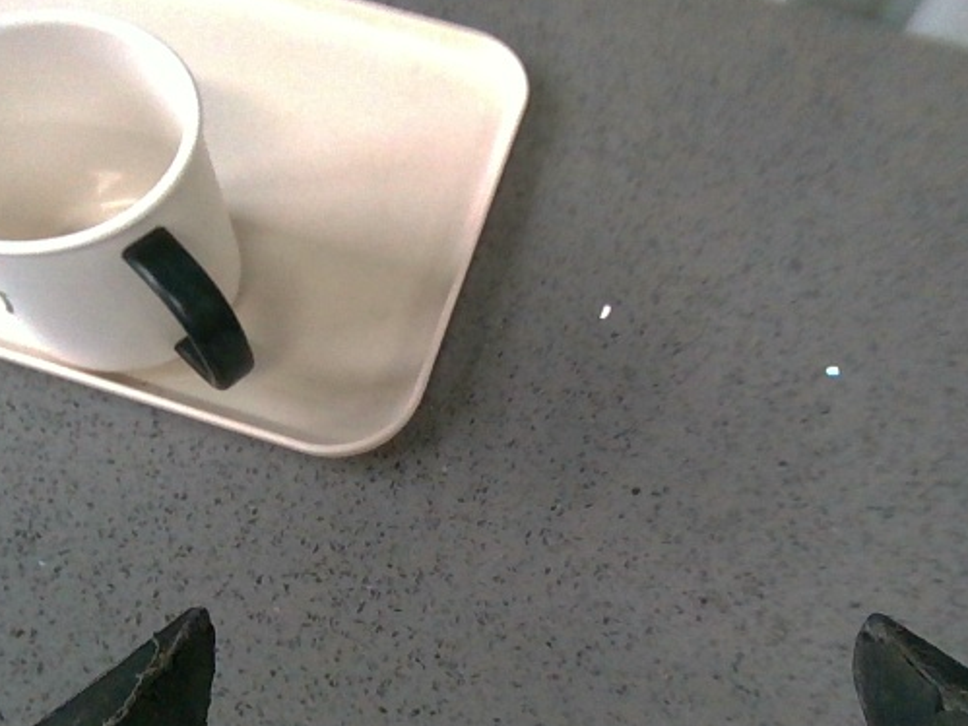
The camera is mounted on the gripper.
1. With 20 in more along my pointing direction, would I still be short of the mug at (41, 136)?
no
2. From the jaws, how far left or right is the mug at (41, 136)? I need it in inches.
About 6.2 in to the left.
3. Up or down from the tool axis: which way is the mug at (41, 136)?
You'd move up.
